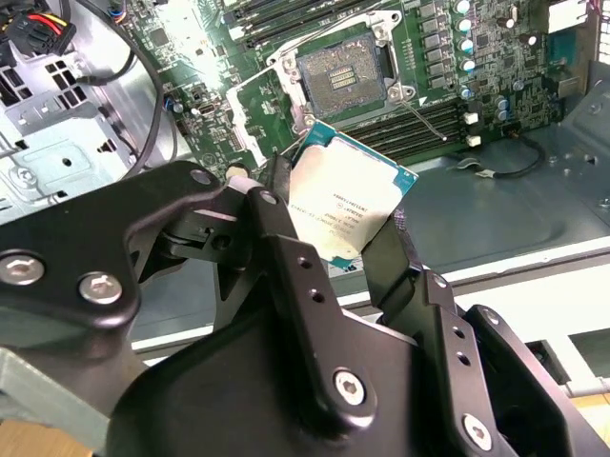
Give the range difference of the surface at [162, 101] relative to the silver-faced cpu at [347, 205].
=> about 14.1 cm
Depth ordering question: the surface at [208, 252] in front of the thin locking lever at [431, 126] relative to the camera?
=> yes
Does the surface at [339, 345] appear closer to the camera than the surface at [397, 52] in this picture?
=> yes
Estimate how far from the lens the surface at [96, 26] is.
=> about 28.8 cm
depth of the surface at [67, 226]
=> about 7.1 cm
